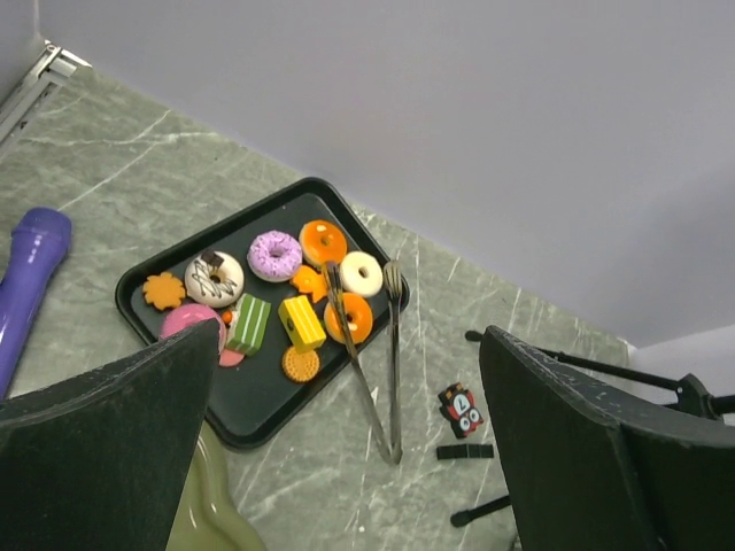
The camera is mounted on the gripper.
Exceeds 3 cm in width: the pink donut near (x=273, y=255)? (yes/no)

yes

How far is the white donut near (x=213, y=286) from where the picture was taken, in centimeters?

51.9 cm

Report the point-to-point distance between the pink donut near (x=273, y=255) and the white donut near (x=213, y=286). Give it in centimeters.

9.7 cm

